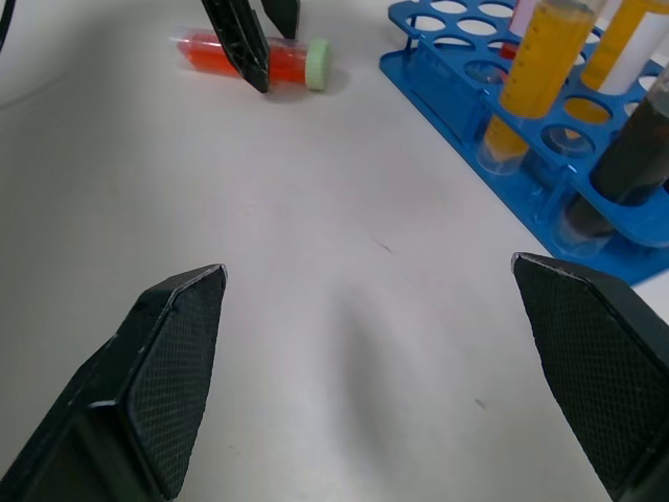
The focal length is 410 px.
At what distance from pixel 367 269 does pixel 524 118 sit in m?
0.118

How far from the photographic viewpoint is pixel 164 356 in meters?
0.065

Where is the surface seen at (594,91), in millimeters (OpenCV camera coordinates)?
(155, -93, 239)

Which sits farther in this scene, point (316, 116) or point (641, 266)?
point (316, 116)

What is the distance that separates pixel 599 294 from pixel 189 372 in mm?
74

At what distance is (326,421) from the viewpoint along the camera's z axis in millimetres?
160

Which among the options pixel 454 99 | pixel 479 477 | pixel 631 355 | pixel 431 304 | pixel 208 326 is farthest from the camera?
pixel 454 99

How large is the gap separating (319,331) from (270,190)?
0.089 m

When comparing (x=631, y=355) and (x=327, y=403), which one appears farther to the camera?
(x=327, y=403)

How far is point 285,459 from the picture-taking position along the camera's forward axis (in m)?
0.151

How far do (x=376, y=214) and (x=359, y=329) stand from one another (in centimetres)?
7.2

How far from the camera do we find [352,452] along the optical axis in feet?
0.505

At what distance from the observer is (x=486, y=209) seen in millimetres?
239

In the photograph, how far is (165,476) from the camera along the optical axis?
2.53 inches

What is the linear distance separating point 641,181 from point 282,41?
0.761 ft

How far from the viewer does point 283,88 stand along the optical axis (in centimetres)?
29.4

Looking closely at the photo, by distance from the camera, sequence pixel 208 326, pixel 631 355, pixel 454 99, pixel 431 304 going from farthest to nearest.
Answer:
pixel 454 99 → pixel 431 304 → pixel 208 326 → pixel 631 355

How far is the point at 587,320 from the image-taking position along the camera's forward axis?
0.071m

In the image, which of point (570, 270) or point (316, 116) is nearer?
point (570, 270)

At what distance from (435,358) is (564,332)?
104mm

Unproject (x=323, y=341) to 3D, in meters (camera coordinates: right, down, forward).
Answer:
(-0.002, 0.039, 0.179)

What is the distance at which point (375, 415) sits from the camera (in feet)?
0.532

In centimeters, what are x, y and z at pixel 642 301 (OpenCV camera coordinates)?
(5.2, 0.8, 6.8)
